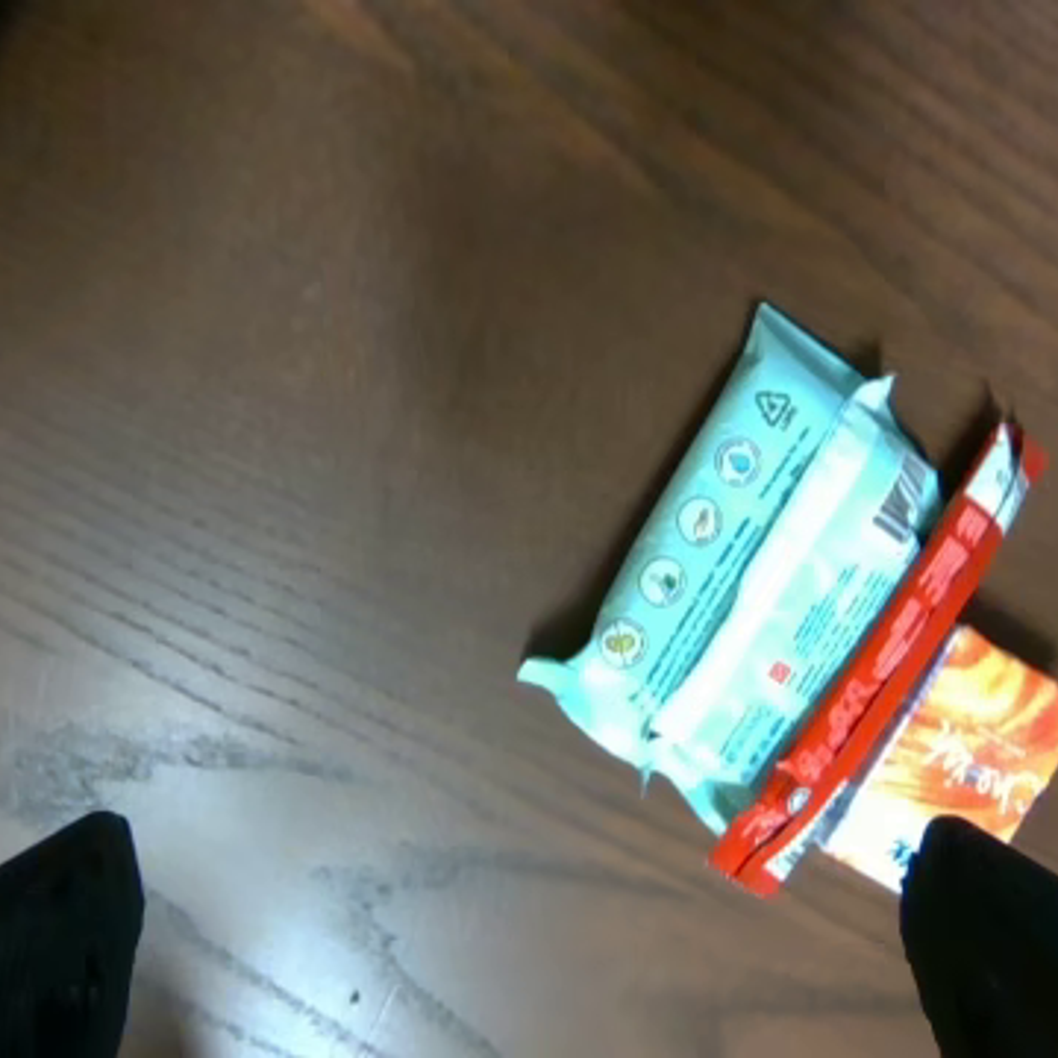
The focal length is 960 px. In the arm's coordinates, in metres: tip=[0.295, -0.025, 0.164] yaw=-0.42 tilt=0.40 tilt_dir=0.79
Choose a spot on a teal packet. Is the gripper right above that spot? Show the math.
Teal packet: pixel (756, 574)
Going straight down, the gripper lands at: (420, 598)
Error right in the image ≈ 0.088 m
Error up in the image ≈ 0.010 m
Image right, in the arm's axes = (cos(yaw), sin(yaw)) = (cos(-0.42), sin(-0.42)) = (0.913, -0.408)
Image up, in the arm's axes = (-sin(yaw), cos(yaw)) = (0.408, 0.913)
Move = error right · image right + error up · image up = 0.088 · (0.913, -0.408) + 0.010 · (0.408, 0.913) = (0.084, -0.027) m
Target = tip + move = (0.295, -0.025) + (0.084, -0.027) = (0.379, -0.052) m
Length of the move = √(0.084² + (-0.027)²) = 0.088 m
Lined up (within 0.02 m)? 0.088 ≥ 0.02, so no
